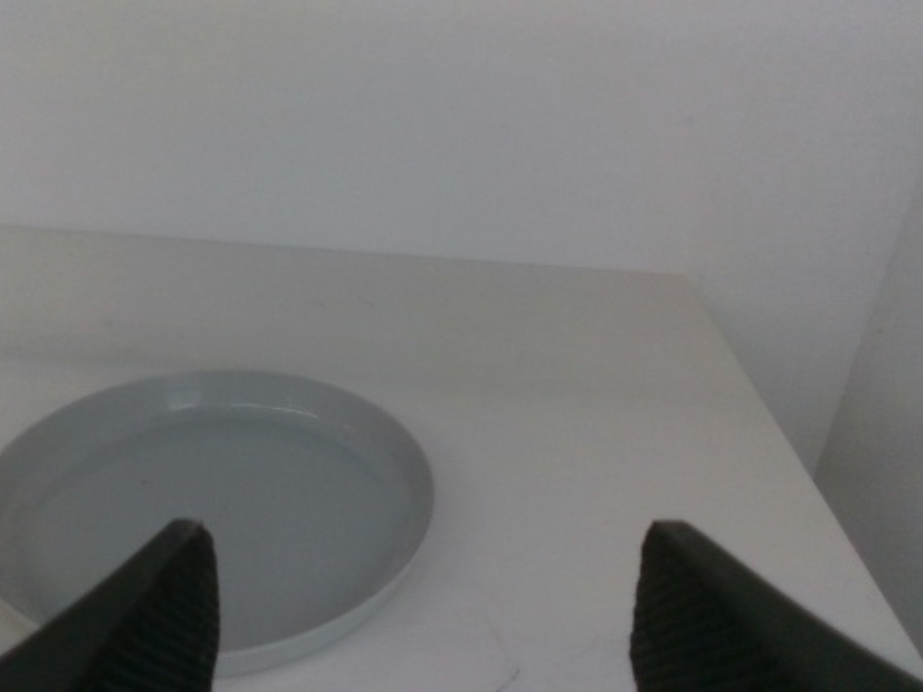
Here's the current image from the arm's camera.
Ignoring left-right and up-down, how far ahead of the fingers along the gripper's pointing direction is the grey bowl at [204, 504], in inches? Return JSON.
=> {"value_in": 9.3}
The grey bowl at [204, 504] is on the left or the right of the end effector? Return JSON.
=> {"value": "left"}
